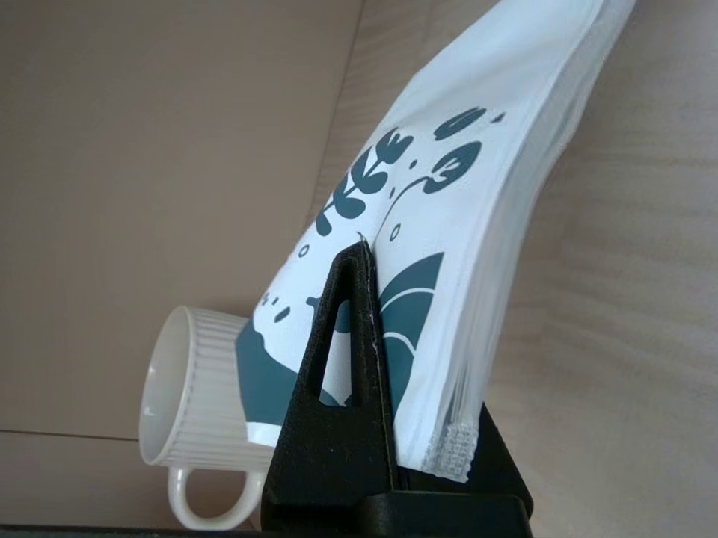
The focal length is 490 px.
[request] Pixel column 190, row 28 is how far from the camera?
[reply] It's roughly 34.7 cm from the lens.
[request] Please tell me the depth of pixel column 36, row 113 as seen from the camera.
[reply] It's about 29.9 cm away.
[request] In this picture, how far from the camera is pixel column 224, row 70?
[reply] The camera is 36.2 cm from pixel column 224, row 70.
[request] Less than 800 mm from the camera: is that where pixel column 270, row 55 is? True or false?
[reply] True
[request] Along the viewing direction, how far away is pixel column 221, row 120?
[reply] I'd say 36.2 cm.
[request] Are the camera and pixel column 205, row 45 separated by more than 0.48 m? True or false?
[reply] False
